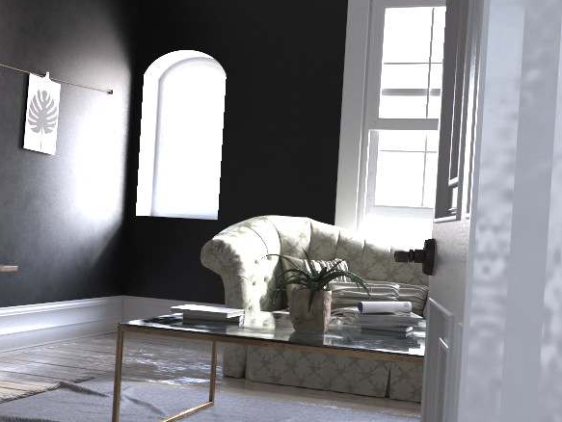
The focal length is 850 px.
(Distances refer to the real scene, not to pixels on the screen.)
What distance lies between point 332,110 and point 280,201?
91cm

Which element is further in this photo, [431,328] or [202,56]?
[202,56]

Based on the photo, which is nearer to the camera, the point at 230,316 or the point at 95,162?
the point at 230,316

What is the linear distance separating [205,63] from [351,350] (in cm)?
514

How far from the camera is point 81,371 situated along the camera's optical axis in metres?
5.69

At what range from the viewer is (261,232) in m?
6.27

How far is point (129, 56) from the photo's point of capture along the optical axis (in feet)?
25.9

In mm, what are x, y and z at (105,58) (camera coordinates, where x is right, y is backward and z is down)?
(-1534, -7511, -1334)

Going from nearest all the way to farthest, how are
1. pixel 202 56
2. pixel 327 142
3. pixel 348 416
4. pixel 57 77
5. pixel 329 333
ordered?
pixel 329 333 → pixel 348 416 → pixel 57 77 → pixel 327 142 → pixel 202 56

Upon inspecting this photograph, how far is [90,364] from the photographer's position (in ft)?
19.6

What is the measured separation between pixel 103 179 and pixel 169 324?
12.8 ft

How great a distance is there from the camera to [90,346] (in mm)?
6824

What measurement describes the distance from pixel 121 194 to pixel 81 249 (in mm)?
801

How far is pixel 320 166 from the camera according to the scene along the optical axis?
7.37 metres

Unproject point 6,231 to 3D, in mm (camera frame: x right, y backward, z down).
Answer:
(-2036, -6319, 154)

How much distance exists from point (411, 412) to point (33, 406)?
2141 millimetres

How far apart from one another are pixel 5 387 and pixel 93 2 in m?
3.63

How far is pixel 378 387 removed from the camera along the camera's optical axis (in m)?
5.40

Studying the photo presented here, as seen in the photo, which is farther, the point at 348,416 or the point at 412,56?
the point at 412,56

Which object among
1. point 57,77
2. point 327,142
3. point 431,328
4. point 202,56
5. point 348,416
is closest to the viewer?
point 431,328

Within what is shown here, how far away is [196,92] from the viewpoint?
26.8 feet

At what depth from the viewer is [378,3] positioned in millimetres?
7143

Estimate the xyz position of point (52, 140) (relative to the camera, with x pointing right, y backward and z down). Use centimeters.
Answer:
(-181, -679, -56)
